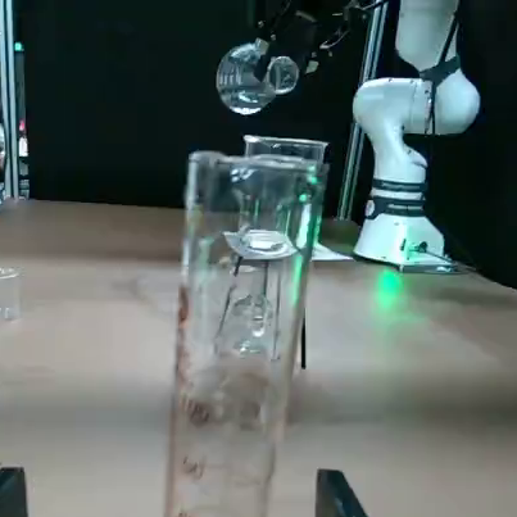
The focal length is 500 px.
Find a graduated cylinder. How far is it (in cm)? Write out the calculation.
Position in the image: (231, 385)
Opposite edges: (175, 381), (290, 389)
Apparent size = √((290 − 175)² + (389 − 381)²) = 115 px
Actual size ≈ 3.6 cm
Distance = focal length × actual size ÷ apparent size = 500 × 3.6 ÷ 115 = 15.7 cm
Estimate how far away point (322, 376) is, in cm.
55.7
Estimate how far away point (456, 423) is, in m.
0.482
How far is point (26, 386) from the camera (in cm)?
48.4
